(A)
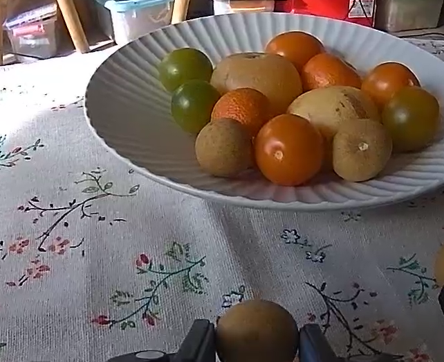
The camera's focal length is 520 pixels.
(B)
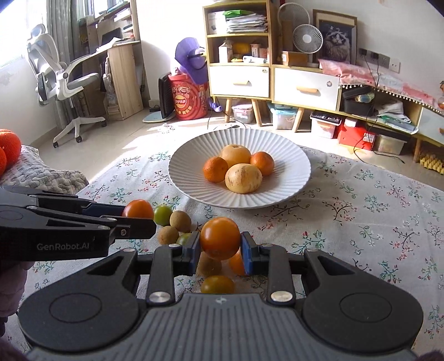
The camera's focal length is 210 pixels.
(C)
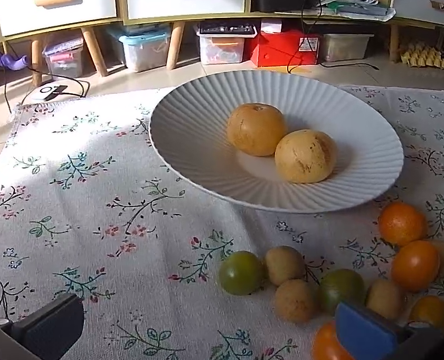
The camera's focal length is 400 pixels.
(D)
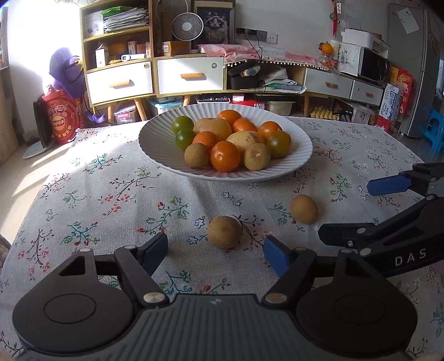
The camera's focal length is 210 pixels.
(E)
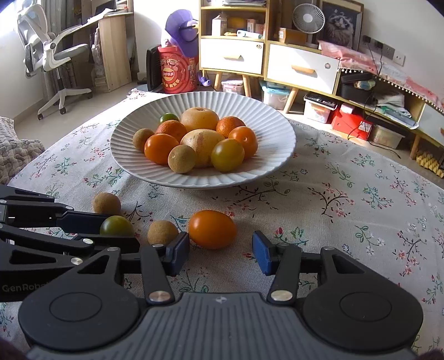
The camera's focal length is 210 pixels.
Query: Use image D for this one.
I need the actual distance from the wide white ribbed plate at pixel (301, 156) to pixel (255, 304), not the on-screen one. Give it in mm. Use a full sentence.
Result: A straight line from the wide white ribbed plate at pixel (301, 156) to pixel (255, 304) would be 180 mm long.
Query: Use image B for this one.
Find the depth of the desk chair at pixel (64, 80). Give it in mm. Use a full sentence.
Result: The range from the camera to the desk chair at pixel (64, 80) is 1024 mm.
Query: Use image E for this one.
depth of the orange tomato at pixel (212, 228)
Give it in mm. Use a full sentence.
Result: From where the picture was taken, the orange tomato at pixel (212, 228) is about 139 mm away.
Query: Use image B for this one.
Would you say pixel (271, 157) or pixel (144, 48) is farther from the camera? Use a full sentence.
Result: Of pixel (271, 157) and pixel (144, 48), the camera is farther from pixel (144, 48).
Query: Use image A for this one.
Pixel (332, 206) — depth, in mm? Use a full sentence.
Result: The camera's distance to pixel (332, 206) comes out to 177 mm.
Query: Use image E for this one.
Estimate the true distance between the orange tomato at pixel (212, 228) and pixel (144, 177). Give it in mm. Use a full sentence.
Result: The estimated distance from pixel (144, 177) to the orange tomato at pixel (212, 228) is 66 mm.
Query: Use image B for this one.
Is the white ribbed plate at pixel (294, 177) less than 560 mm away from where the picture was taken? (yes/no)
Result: yes
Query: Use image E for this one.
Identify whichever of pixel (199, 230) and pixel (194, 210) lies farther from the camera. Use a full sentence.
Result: Of pixel (199, 230) and pixel (194, 210), the one with the larger depth is pixel (194, 210).
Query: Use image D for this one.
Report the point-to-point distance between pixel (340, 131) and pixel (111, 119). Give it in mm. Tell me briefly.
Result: Straight-line distance, pixel (340, 131) to pixel (111, 119): 1125 mm.
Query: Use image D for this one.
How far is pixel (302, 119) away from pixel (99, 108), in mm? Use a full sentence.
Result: Measured point to point, pixel (302, 119) and pixel (99, 108) are 1089 mm apart.
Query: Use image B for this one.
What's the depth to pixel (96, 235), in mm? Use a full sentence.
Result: Pixel (96, 235) sits 97 mm from the camera.
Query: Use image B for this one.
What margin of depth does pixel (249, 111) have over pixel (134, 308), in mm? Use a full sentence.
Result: Relative to pixel (134, 308), pixel (249, 111) is further back by 1155 mm.
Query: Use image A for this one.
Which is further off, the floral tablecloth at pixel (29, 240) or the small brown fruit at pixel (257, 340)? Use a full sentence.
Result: Comparing the floral tablecloth at pixel (29, 240) with the small brown fruit at pixel (257, 340), the object at greater depth is the floral tablecloth.
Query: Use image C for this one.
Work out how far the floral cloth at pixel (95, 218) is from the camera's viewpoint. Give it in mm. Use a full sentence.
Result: The floral cloth at pixel (95, 218) sits 271 mm from the camera.
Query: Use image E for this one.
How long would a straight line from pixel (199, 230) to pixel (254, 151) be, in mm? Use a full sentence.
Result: Going straight from pixel (199, 230) to pixel (254, 151) covers 96 mm.
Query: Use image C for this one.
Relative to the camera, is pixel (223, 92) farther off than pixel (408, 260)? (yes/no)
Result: yes
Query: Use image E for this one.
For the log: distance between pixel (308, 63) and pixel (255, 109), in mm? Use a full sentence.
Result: A string stretched from pixel (308, 63) to pixel (255, 109) would measure 821 mm.
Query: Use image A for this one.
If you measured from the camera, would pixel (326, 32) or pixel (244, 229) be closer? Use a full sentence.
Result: Of pixel (326, 32) and pixel (244, 229), the camera is closer to pixel (244, 229).
